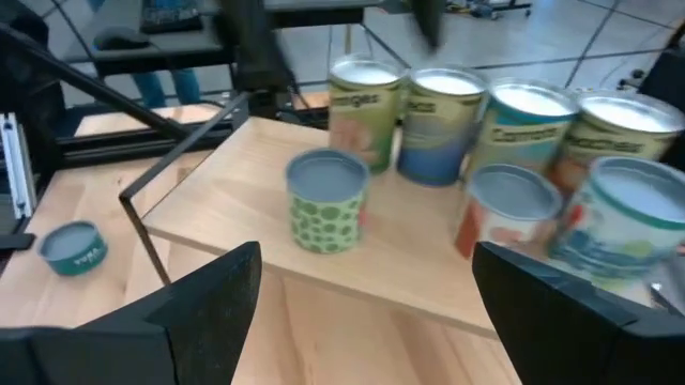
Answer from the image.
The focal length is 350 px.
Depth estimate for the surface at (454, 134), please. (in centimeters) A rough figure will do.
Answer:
From the viewpoint of this photo, the surface at (454, 134) is 30 centimeters away.
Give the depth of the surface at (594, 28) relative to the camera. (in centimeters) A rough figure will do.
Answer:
In this image, the depth of the surface at (594, 28) is roughly 399 centimeters.
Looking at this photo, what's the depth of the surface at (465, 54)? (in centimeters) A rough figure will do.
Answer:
Along the camera's viewing axis, the surface at (465, 54) is 330 centimeters out.
